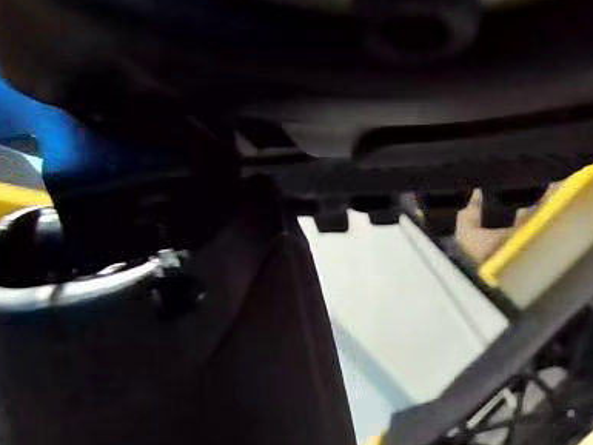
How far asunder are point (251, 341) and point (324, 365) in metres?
0.02

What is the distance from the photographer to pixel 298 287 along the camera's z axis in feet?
0.23

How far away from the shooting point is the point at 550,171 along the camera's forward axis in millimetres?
73

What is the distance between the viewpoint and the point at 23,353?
0.06m

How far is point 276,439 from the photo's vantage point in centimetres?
6.4

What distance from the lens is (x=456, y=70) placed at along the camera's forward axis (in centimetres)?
5.5

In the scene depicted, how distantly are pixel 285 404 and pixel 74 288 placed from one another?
3.1cm

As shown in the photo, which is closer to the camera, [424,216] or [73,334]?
[73,334]

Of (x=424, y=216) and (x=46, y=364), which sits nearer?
(x=46, y=364)

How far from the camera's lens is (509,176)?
7.5 cm

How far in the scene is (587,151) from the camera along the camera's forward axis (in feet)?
0.22

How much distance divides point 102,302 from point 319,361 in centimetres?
3.2

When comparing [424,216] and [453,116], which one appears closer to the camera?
[453,116]

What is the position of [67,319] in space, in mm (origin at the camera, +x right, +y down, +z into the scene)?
(-25, 11, 56)

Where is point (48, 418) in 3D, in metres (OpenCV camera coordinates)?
(-0.029, 0.023, 0.059)

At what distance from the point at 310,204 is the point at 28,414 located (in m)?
0.05

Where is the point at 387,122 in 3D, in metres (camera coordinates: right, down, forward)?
(0.012, -0.013, 0.062)

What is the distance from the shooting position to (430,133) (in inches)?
2.63

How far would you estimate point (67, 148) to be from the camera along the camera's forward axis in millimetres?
67
